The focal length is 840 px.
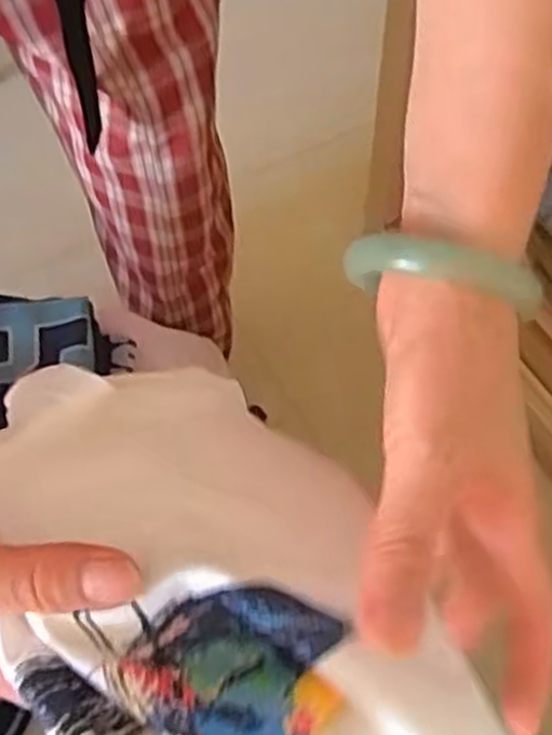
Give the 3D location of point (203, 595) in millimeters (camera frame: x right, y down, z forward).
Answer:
(-22, 71, 260)

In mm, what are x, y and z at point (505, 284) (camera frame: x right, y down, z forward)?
(72, -26, 264)

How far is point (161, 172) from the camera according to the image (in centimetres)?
61.1

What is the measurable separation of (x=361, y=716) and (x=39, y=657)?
9.7 centimetres

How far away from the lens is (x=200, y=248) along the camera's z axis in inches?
27.35

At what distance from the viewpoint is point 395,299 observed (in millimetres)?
278

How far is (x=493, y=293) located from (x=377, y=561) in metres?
0.090

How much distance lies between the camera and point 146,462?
1.023 ft

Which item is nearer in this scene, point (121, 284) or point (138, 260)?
point (138, 260)

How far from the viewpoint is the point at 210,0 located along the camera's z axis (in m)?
0.557

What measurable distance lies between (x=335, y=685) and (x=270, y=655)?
0.024m

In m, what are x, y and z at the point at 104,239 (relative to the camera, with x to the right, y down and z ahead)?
(-0.158, -0.118, 0.774)

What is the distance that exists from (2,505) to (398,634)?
0.462ft

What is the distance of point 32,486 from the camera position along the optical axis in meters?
0.293

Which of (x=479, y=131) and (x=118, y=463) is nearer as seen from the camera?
(x=479, y=131)

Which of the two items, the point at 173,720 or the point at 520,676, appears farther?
the point at 520,676

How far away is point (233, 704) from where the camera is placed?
239 mm

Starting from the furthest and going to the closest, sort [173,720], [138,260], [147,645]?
[138,260] → [147,645] → [173,720]

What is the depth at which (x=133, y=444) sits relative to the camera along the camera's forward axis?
0.317 m

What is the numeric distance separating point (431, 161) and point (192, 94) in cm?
34.1

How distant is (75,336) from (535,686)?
0.348m

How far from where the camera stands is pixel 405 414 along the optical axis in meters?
0.252

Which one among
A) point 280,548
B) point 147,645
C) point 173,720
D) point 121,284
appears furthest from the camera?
point 121,284
